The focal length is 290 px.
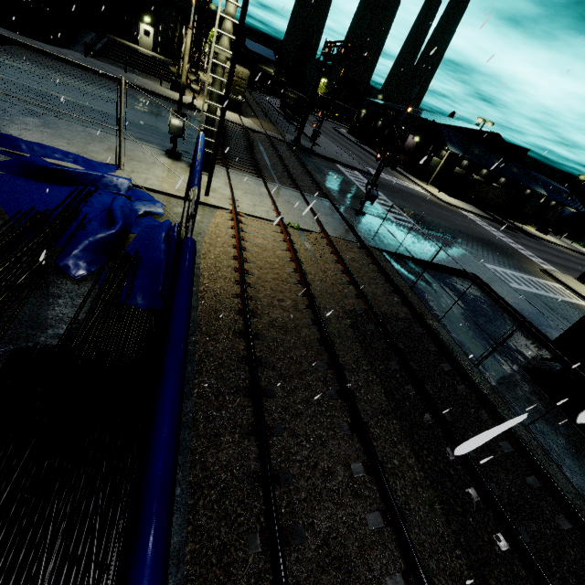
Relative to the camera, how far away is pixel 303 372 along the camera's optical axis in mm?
6625

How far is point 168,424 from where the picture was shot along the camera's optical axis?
179 centimetres

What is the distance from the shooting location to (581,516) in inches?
236

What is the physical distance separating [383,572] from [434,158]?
188 ft

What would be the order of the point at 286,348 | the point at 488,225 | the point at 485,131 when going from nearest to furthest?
1. the point at 286,348
2. the point at 488,225
3. the point at 485,131

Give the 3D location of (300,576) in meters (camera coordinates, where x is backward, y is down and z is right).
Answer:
(-3.85, 3.73, 0.10)

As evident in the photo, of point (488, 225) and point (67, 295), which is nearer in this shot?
point (67, 295)

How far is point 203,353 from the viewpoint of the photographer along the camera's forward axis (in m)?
6.16

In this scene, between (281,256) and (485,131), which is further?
(485,131)

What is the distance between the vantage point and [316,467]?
5051mm

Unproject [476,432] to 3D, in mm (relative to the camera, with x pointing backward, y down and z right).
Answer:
(-7133, 3422, 4491)

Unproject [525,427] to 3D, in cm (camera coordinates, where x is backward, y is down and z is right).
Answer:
(-809, 373, 643)

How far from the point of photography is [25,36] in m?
24.2

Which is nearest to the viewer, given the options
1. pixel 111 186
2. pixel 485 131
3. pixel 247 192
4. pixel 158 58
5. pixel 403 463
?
pixel 403 463

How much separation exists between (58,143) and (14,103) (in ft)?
13.1

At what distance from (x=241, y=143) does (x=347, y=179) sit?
10366 millimetres

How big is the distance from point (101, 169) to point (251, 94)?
57956 mm

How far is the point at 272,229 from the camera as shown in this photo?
1220cm

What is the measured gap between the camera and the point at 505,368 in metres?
11.0

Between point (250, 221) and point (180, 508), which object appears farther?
point (250, 221)

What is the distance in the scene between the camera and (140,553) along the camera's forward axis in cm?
133

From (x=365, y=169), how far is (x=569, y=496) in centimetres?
3425

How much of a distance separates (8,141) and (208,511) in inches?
498
